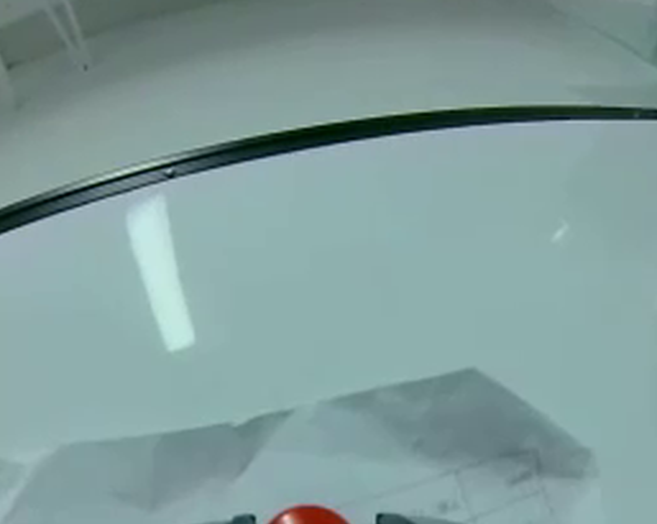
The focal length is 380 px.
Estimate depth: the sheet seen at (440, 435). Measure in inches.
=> 4.8 in.
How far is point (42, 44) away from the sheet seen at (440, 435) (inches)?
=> 79.0 in.
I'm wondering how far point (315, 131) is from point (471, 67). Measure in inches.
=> 45.8 in.
